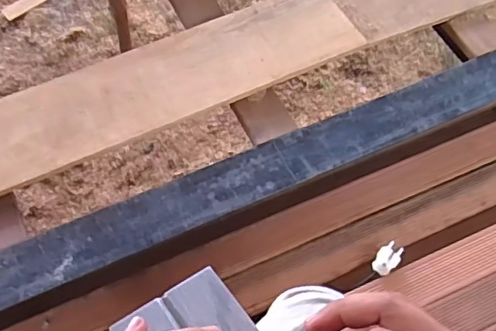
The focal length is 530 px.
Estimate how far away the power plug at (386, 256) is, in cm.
90.0
